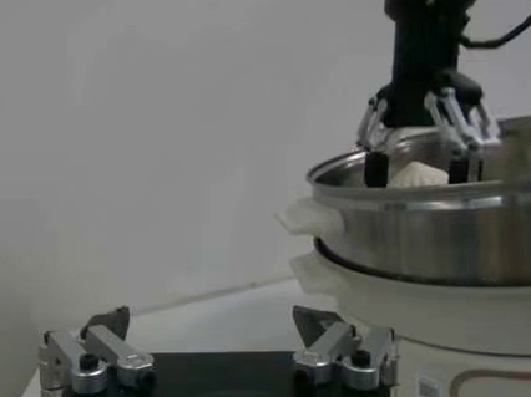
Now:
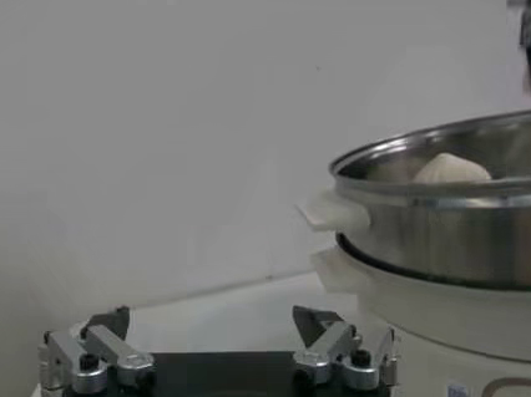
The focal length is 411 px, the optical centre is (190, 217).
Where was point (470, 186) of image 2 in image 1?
[435, 189]
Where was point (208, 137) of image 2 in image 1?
[192, 147]
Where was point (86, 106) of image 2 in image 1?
[72, 116]
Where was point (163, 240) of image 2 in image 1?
[149, 248]
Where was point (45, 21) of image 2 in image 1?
[31, 34]
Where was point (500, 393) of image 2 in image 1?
[466, 385]
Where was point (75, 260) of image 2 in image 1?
[61, 269]
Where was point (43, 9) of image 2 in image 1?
[29, 22]
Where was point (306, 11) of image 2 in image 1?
[284, 26]
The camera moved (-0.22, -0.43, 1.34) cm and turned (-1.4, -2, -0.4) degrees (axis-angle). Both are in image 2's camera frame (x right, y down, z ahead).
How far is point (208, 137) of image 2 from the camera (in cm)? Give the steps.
Match in image 1: (192, 147)
Lens distortion: small
Without the rotation = (192, 147) rotated by (1.4, 2, 0.4) degrees = (207, 137)
Disparity in x = 207 - 208 = -1 px, too small to triangulate
Depth: about 65.3 cm
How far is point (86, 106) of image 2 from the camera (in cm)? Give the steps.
Match in image 1: (72, 116)
Lens distortion: small
Without the rotation = (72, 116) rotated by (1.4, 2, 0.4) degrees = (87, 106)
Disparity in x = 87 - 86 = 1 px, too small to triangulate
Depth: about 64.2 cm
